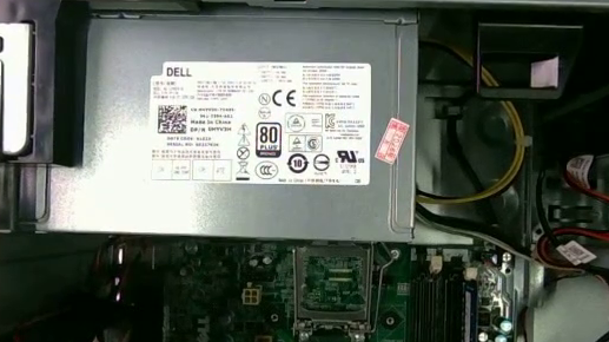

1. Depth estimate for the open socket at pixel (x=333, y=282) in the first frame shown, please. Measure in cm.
30.3 cm
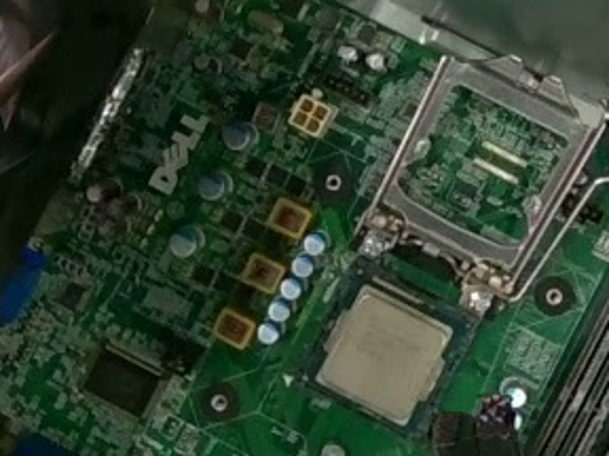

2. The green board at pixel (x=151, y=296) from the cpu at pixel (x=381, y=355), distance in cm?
7.3 cm
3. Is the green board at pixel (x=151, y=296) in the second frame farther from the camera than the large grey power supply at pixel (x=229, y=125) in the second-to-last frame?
Yes
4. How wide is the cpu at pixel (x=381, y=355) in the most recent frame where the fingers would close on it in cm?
3.3 cm
